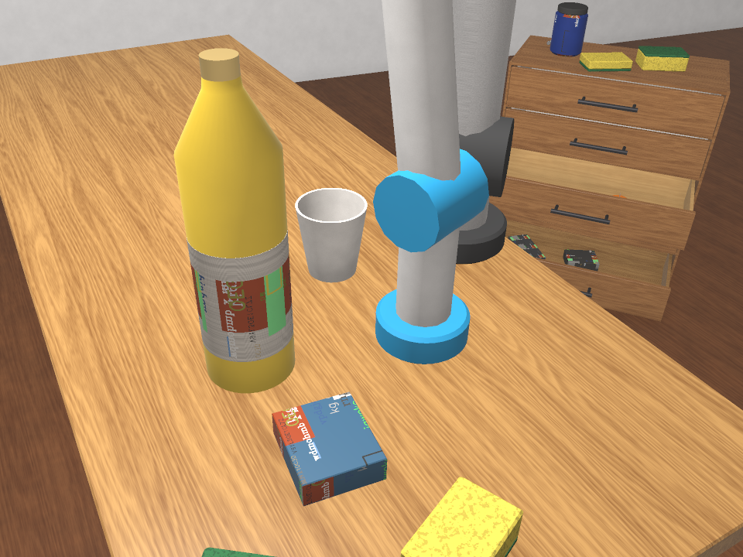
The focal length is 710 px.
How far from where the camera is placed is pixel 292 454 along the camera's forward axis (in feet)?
1.92

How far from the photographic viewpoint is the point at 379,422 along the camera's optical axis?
0.65 metres

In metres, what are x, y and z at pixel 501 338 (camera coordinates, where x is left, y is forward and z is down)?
(-0.138, 0.753, 0.064)

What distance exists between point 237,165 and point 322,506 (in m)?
0.28

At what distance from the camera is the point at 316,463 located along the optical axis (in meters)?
0.58

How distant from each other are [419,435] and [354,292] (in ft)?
0.74

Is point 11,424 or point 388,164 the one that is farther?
point 11,424

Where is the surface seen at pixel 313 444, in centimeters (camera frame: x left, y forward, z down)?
(4.9, 59.3, 13.9)

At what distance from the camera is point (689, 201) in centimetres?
175.5

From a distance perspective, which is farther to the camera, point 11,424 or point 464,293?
point 11,424

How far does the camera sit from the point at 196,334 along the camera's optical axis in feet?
2.46

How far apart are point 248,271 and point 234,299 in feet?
0.10

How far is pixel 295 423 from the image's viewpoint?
61.2 cm

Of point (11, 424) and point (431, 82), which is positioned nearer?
point (431, 82)

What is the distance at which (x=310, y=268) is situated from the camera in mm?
833

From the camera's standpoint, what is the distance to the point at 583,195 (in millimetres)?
1720

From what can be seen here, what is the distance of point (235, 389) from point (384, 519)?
0.20m
